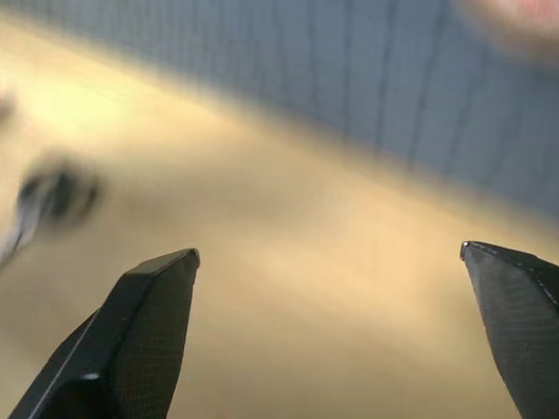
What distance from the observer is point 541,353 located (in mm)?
71

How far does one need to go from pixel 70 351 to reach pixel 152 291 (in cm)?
1.7

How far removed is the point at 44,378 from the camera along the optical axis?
0.201 ft

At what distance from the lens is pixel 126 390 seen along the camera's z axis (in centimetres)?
6.5

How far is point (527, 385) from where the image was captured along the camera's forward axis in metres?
0.07

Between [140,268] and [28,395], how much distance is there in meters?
0.03

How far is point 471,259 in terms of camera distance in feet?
0.34

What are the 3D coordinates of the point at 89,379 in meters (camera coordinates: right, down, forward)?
(-0.027, 0.024, 0.059)

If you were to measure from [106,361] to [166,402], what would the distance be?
0.02 meters

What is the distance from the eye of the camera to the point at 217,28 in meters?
0.40

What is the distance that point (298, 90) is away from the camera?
0.40 metres

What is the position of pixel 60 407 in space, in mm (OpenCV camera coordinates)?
(-31, 28, 58)

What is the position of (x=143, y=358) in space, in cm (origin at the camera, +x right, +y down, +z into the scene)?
(-2.3, 2.5, 7.1)

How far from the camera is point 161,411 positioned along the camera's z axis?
0.08 m

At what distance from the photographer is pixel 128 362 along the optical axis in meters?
0.07
